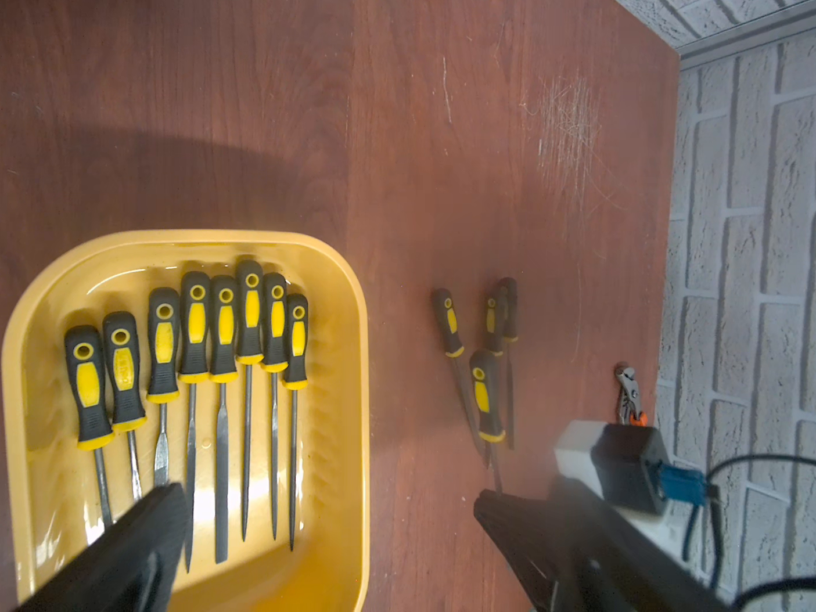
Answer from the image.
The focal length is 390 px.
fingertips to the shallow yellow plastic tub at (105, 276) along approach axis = 129 mm
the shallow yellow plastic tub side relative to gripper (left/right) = left
